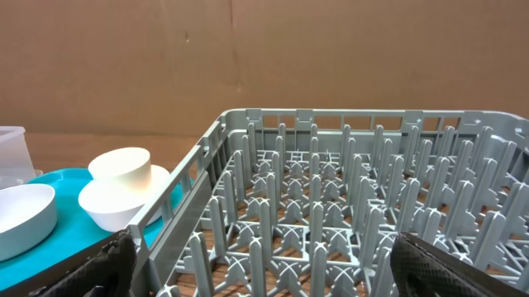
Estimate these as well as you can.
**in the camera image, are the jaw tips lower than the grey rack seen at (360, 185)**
yes

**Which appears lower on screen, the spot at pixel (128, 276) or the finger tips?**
the spot at pixel (128, 276)

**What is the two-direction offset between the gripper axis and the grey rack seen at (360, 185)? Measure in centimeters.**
11.6 to the right, then 10.2 down

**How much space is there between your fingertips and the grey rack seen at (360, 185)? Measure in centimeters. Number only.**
25.4

